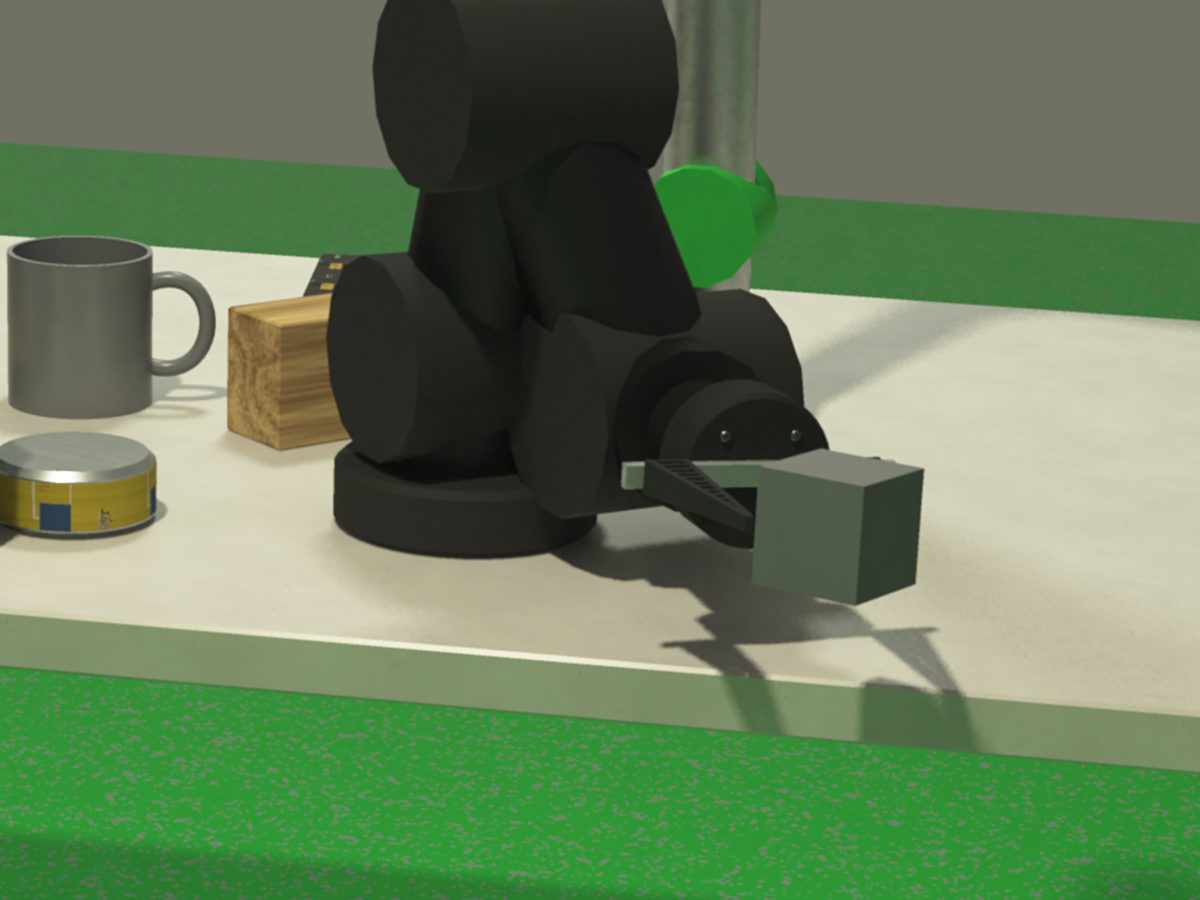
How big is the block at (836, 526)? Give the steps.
Physical span ≈ 7.2 cm
Edges: (756, 521), (919, 533)
Span in pixels = √((919 - 756)² + (533 - 521)²) = 163 px
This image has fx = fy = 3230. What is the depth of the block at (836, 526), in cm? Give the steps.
Depth = focal length × physical span / span in pixels = 3230 × 7.2 / 163 = 142.7 cm
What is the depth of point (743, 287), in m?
1.821
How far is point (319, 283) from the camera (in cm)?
194.6
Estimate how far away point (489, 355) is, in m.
1.608
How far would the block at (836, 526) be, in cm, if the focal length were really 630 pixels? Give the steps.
Depth = focal length × physical span / span in pixels = 630 × 7.2 / 163 = 27.8 cm
